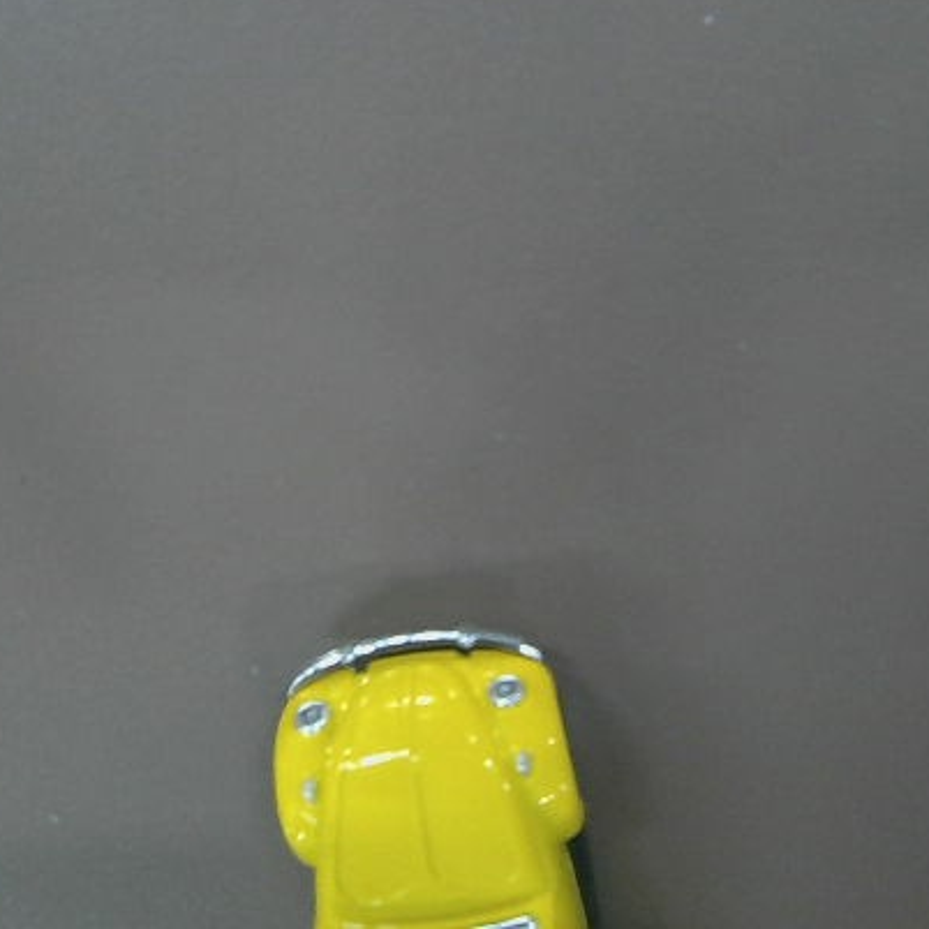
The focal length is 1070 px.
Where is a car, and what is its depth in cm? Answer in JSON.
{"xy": [428, 791], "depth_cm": 15.6}
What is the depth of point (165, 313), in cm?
18.7
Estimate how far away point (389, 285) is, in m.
0.184
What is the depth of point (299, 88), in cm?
18.3
